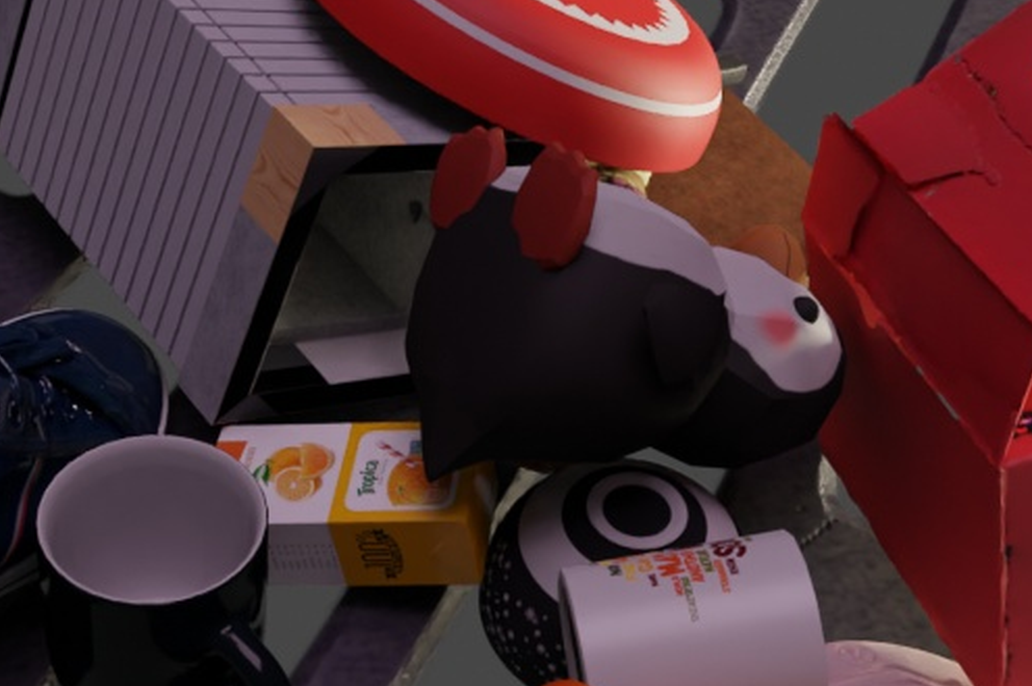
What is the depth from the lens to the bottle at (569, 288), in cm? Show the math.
Opposite edges: (569, 151), (583, 463)
Actual size across the line of sight ≈ 14.6 cm
Apparent size = √((583 − 569)² + (463 − 151)²) = 312 px
Focal length ≈ 1910 px
Depth = focal length × actual size / apparent size = 1910 × 14.6 / 312 = 89.4 cm
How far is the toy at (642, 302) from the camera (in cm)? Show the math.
Opposite edges: (405, 346), (843, 349)
Actual size across the line of sight ≈ 18.2 cm
Apparent size = √((843 − 405)² + (349 − 346)²) = 438 px
Depth = focal length × actual size / apparent size = 1910 × 18.2 / 438 = 79.4 cm
